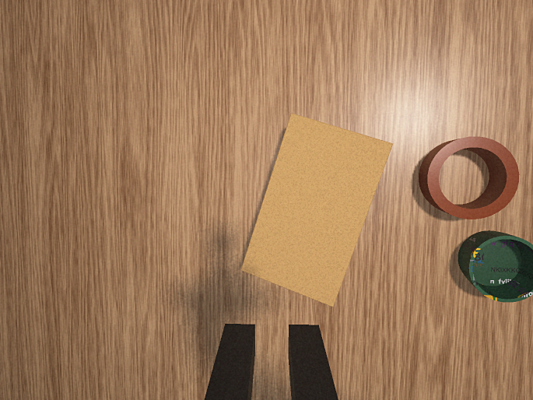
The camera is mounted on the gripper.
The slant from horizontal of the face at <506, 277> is 1°.
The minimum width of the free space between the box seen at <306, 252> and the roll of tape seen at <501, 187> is 6 centimetres.
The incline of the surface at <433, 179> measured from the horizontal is 0°.
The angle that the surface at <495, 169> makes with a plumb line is 0°.
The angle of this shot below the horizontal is 76°.
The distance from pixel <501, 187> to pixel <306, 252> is 25 centimetres.
